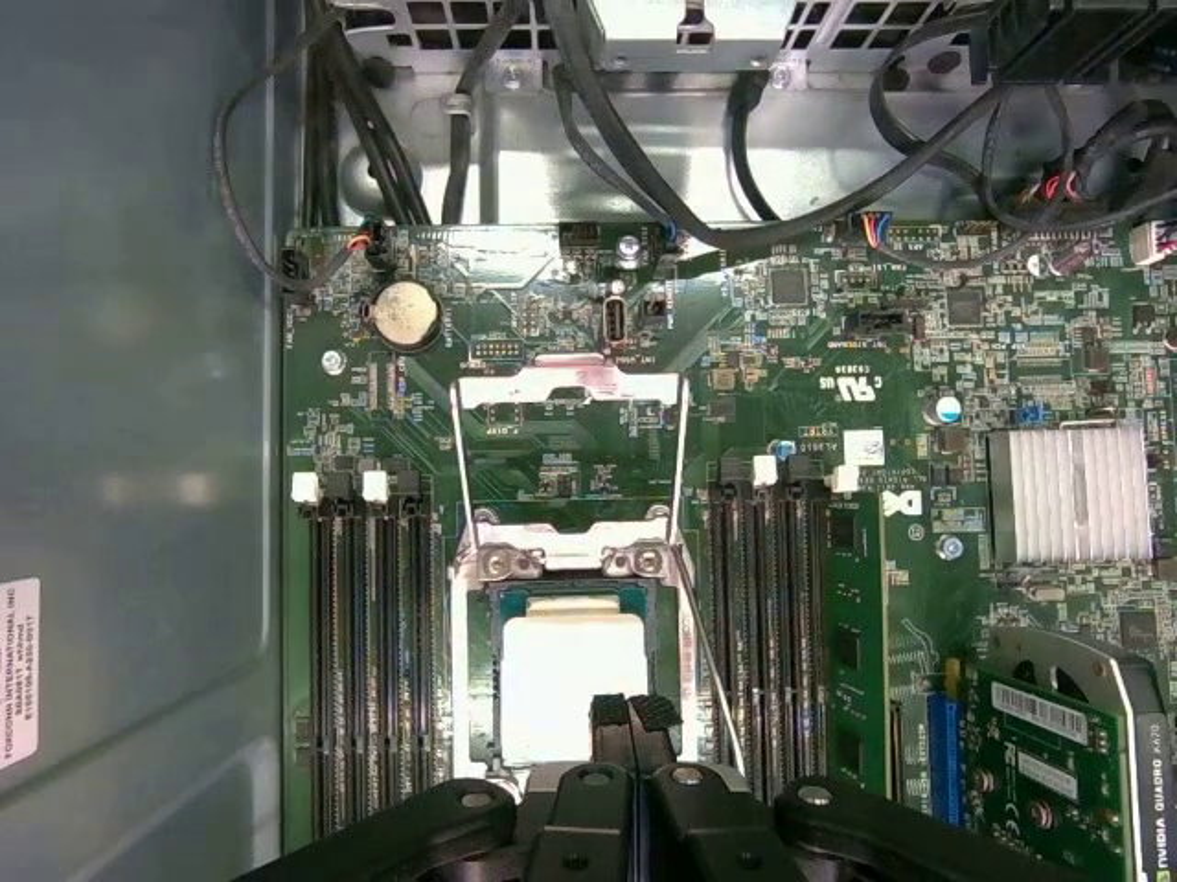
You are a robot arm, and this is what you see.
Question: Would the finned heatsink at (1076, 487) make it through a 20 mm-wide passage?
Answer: no

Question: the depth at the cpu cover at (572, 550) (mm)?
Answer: about 225 mm

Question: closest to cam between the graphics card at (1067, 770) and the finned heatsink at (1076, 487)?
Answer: the graphics card

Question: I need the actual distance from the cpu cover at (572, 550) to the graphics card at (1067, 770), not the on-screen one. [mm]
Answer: about 138 mm

